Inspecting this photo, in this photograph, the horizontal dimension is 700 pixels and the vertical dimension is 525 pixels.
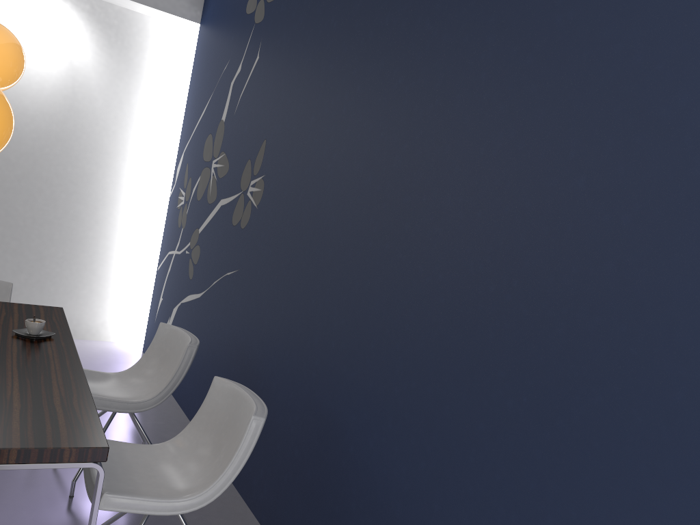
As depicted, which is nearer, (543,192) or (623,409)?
(623,409)

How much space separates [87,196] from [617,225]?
5.34 meters

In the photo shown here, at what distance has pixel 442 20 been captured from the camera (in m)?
2.31

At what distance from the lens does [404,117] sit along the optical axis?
2443 mm

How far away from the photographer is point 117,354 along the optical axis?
5658 mm

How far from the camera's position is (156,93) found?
5.95m

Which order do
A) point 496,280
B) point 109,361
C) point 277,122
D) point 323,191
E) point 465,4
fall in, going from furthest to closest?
point 109,361
point 277,122
point 323,191
point 465,4
point 496,280

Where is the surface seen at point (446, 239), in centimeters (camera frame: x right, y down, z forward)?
(34, -8, 210)

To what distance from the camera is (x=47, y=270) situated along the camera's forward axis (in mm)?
5704

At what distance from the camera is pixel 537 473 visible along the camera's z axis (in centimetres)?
163

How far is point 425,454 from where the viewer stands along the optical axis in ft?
6.68

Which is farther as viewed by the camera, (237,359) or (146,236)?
(146,236)

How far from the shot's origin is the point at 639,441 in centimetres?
139

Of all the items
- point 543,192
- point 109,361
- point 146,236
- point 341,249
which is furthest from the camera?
point 146,236

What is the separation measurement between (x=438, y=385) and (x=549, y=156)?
821 mm

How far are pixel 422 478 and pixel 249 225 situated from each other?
221cm

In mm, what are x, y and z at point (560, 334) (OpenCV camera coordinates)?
(564, 194, 1627)

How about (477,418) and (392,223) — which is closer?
(477,418)

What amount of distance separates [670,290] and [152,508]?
5.89 ft

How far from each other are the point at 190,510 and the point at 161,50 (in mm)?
4924

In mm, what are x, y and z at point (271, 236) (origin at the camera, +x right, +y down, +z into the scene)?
(-449, -151, 3480)

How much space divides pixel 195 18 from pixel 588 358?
210 inches

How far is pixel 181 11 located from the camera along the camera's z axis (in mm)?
5669
